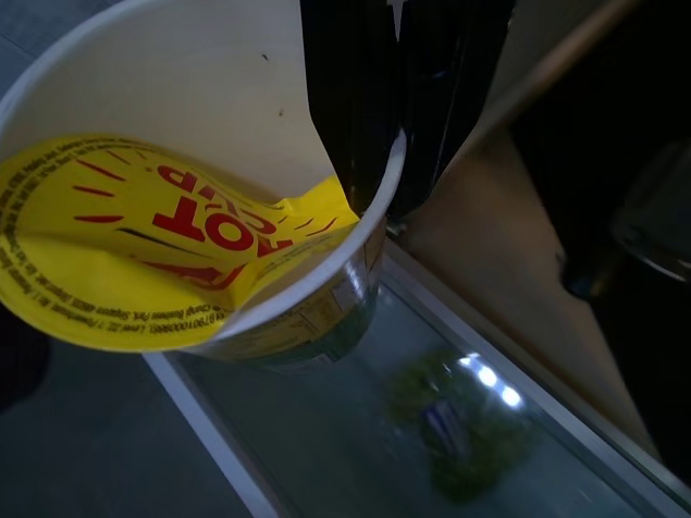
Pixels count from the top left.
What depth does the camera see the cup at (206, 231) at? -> ~129 mm
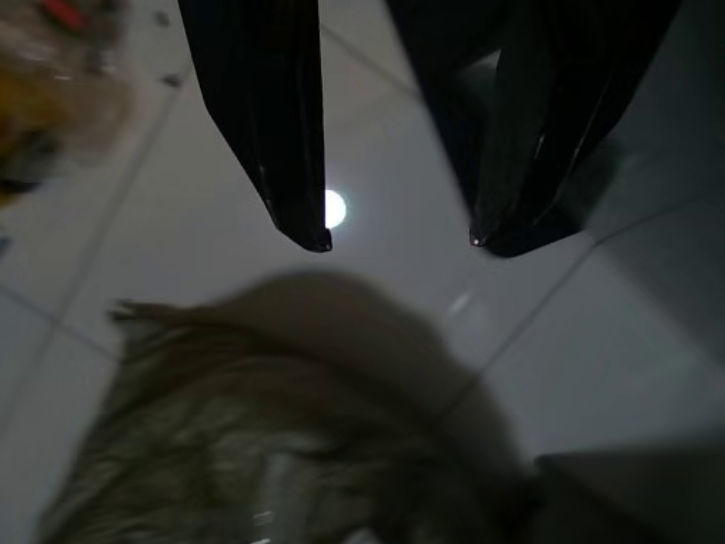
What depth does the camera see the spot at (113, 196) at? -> ~728 mm
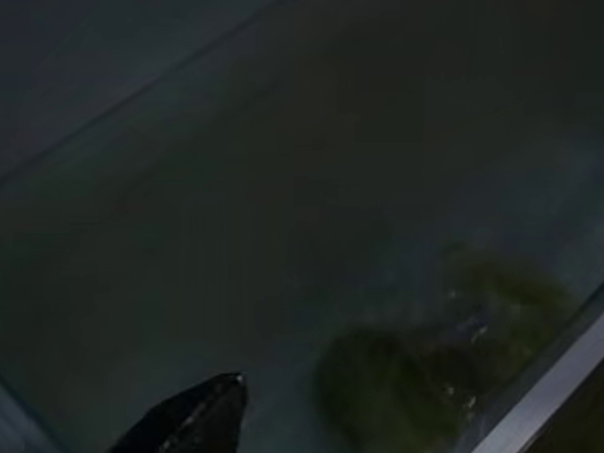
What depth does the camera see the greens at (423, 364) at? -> ~444 mm
